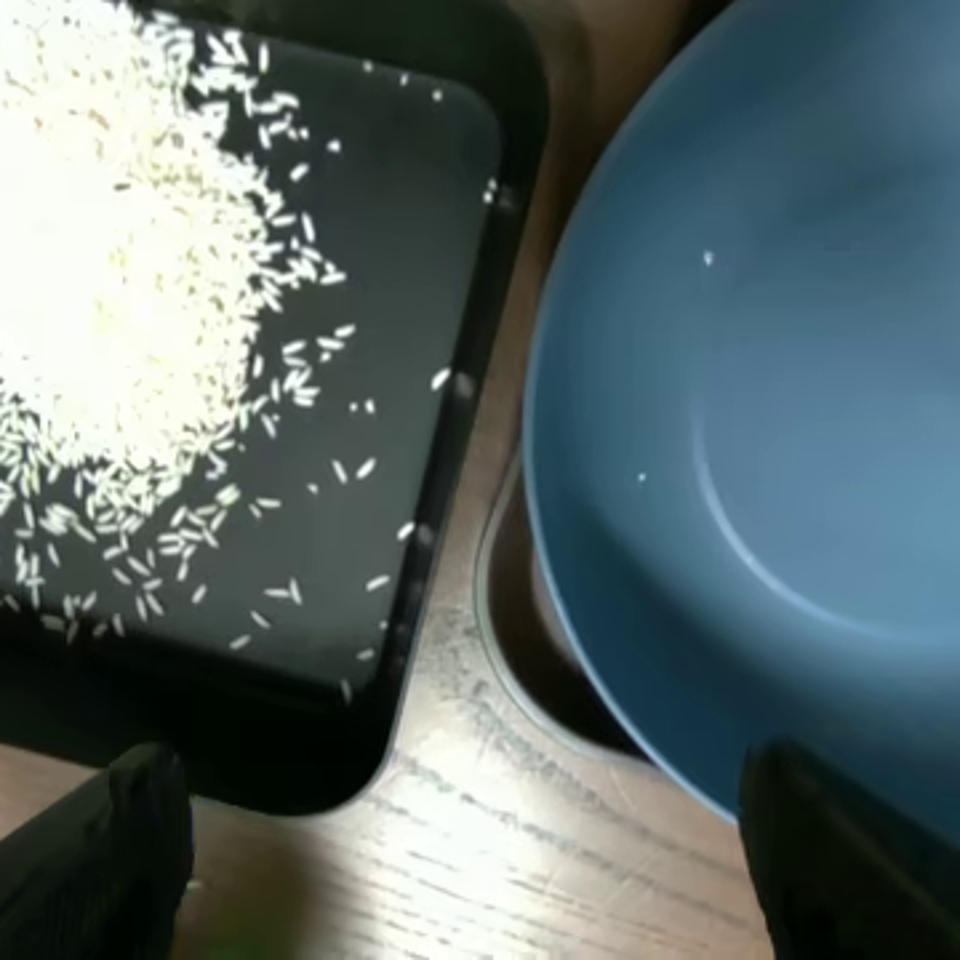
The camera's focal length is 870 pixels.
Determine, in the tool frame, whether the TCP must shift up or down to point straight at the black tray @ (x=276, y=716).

down

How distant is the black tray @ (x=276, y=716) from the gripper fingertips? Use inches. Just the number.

6.0

